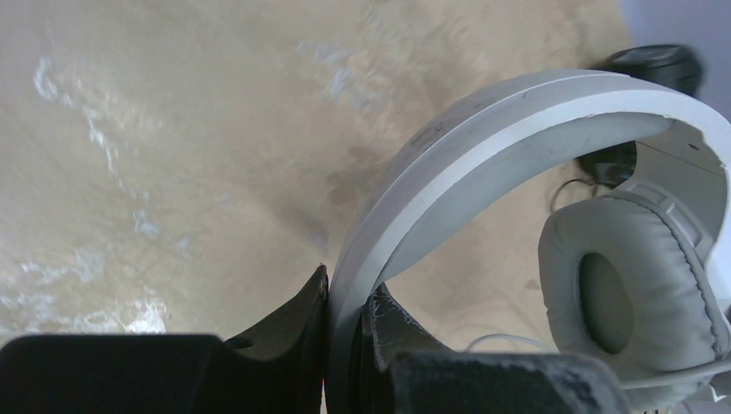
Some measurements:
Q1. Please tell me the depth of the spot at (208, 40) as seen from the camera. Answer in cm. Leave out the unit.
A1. 22.5

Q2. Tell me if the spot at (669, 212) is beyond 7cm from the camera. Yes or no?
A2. Yes.

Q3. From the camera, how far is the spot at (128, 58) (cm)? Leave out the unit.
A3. 20.6

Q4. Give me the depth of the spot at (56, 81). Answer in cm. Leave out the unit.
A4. 19.2

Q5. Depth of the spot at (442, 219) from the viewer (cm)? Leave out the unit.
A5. 11.0

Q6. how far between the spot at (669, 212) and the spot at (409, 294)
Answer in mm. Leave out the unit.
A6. 216

